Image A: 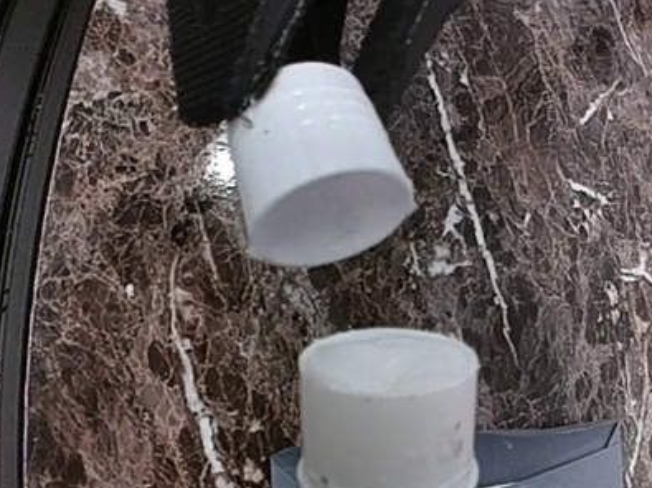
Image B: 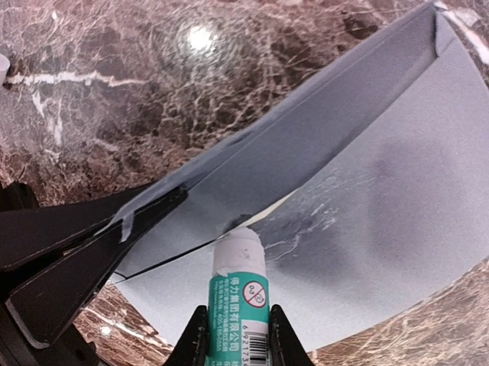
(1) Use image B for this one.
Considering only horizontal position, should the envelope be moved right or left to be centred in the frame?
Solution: left
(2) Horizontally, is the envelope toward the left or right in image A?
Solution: right
